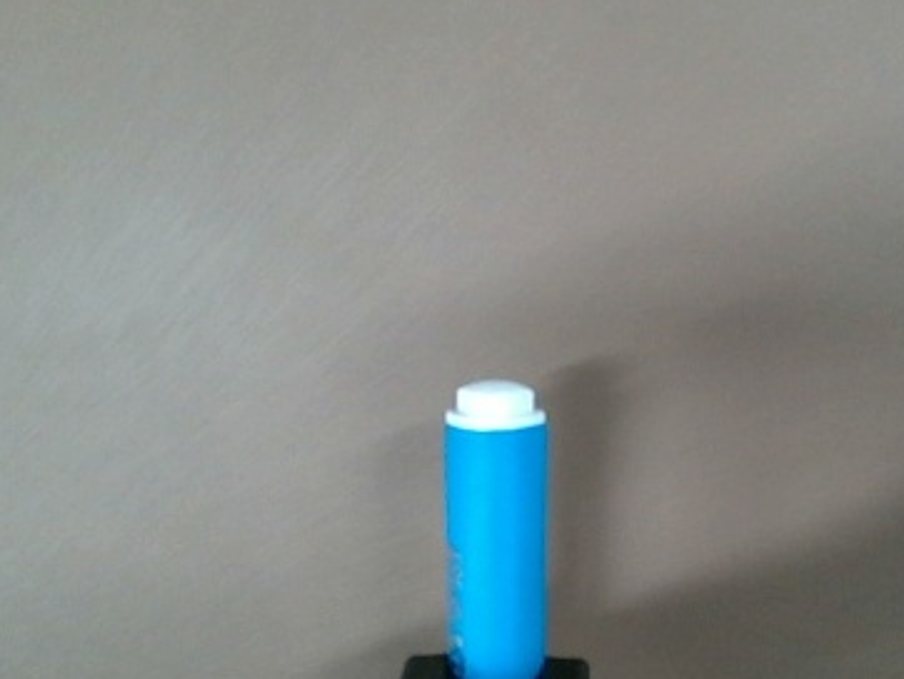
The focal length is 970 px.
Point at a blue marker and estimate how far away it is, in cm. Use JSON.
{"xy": [495, 440], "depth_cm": 14.3}
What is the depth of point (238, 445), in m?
0.186
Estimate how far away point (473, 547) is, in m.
0.146
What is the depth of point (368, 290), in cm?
18.2
